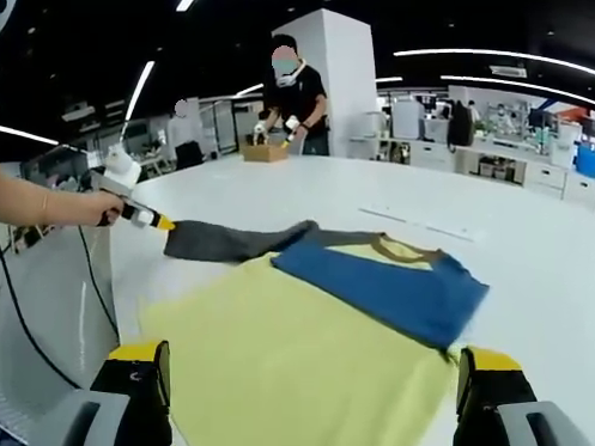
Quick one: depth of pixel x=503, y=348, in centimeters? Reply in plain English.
Measured from the camera, pixel x=503, y=348 is 18.4cm away.
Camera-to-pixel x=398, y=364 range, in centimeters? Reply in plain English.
The z-distance from the camera to pixel x=398, y=364 is 20.7cm.
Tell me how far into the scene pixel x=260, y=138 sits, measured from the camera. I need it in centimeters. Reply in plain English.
Pixel x=260, y=138 is at a depth of 149.3cm.
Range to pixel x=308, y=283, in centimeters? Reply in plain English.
From the viewpoint of this photo, pixel x=308, y=283 is 35.3cm away.
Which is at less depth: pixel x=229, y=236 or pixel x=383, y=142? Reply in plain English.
Of pixel x=229, y=236 and pixel x=383, y=142, nearest the camera position is pixel x=229, y=236.
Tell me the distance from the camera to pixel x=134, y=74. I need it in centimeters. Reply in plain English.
The image puts pixel x=134, y=74 at a depth of 342.6cm.
